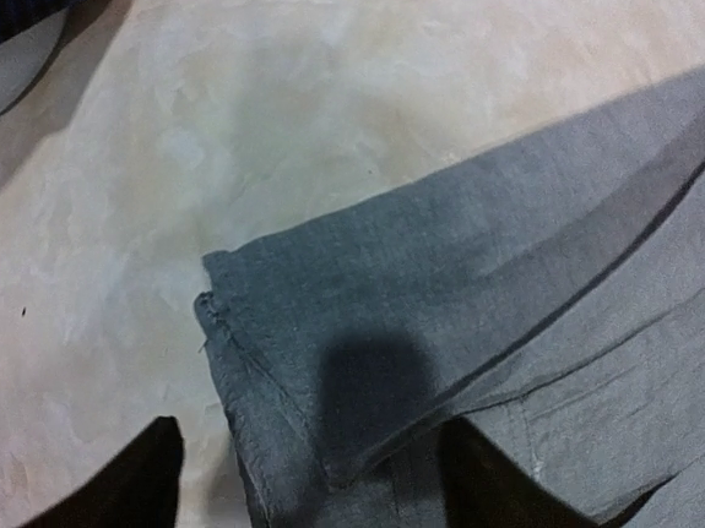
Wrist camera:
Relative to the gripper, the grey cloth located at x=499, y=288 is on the right.
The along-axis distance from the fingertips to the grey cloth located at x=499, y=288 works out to 2.0 inches.
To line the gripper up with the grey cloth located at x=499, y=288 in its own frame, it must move 0.4 inches up.
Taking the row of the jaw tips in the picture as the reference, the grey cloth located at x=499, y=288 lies above it.
